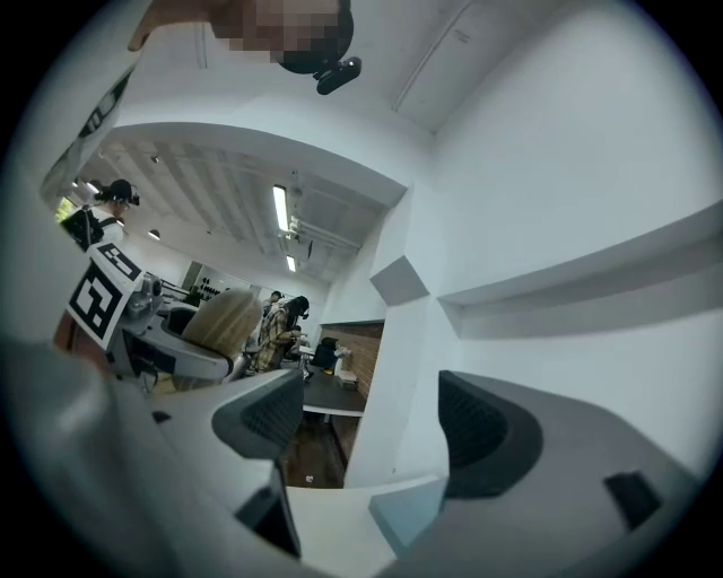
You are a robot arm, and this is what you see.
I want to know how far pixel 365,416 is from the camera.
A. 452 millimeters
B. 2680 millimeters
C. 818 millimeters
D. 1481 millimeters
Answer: C
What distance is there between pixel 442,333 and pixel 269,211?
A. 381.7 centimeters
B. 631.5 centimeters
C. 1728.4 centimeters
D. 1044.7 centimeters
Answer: A
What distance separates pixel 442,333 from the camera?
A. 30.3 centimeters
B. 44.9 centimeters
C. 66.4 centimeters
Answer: C
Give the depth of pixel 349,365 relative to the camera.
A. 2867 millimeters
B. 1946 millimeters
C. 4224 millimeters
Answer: B
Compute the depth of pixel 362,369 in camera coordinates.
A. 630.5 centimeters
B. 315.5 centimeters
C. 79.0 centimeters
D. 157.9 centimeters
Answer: D
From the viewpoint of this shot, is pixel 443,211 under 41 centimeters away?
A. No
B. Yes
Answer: A
